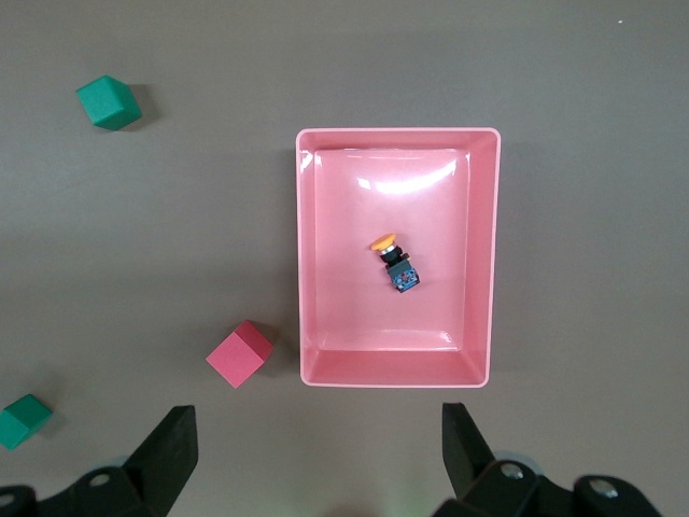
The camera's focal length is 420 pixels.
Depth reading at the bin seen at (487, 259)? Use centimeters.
52.0 centimeters
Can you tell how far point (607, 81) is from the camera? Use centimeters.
55.2 centimeters
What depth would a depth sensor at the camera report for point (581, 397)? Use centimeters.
62.3 centimeters
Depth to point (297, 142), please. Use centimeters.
49.4 centimeters
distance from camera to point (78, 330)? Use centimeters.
64.4 centimeters
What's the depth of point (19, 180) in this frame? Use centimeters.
61.0 centimeters
